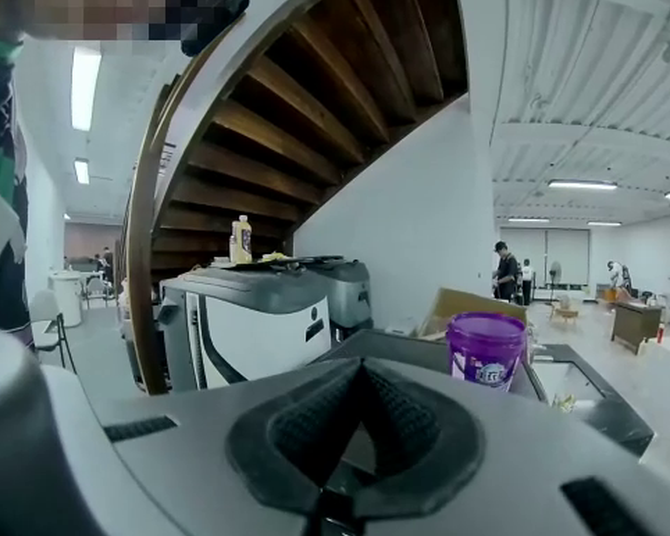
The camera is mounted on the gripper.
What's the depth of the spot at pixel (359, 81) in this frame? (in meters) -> 1.03 metres.
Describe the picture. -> A wide-angle view of a bright indoor workspace shows a curved wooden staircase above grey and white machines, a purple bucket on the right, and people in the background.
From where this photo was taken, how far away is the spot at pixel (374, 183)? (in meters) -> 1.66 metres.
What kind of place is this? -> A large, white-walled indoor workspace
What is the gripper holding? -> Nothing
